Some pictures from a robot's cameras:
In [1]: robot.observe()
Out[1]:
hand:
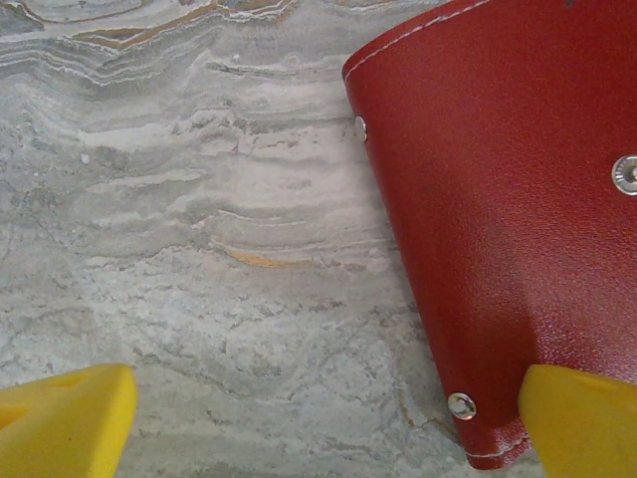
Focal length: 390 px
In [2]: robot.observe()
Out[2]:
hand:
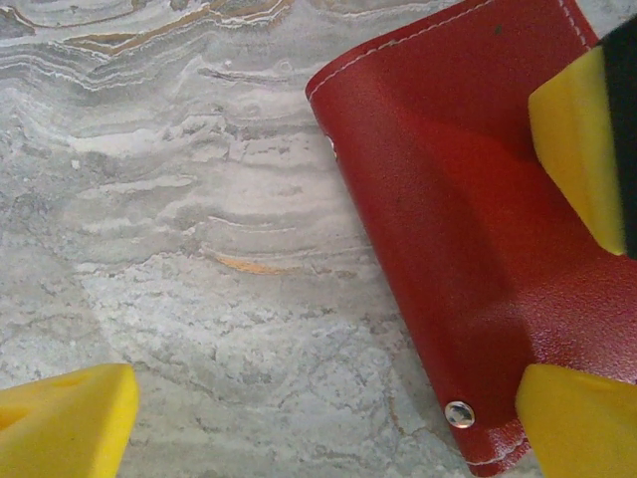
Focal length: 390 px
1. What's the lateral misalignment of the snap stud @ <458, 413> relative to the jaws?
Right: 3.1 cm.
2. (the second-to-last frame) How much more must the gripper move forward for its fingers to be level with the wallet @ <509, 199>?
1.9 cm.
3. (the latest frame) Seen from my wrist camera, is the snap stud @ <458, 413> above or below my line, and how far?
Down: 0.6 cm.
